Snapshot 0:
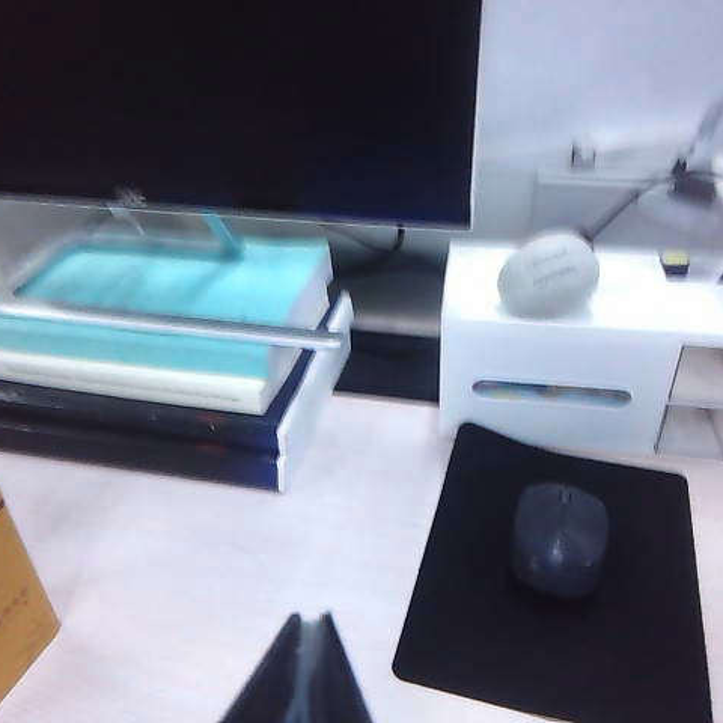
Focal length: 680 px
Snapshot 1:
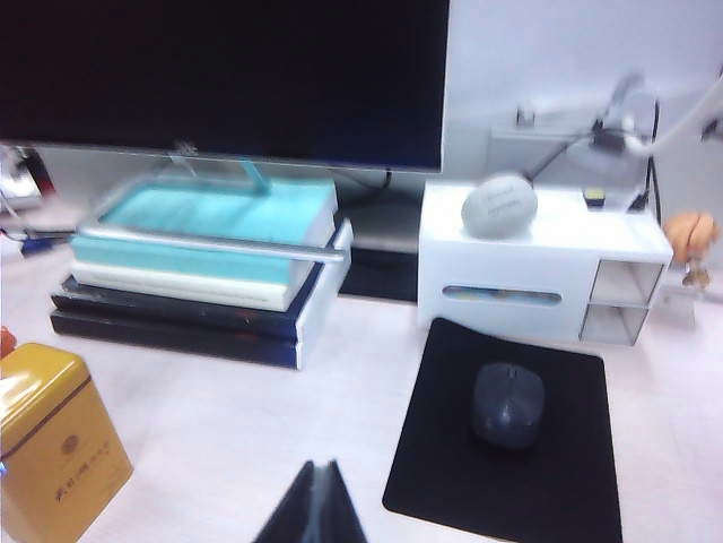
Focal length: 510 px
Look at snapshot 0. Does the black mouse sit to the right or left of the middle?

right

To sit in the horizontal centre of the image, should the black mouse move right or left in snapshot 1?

left

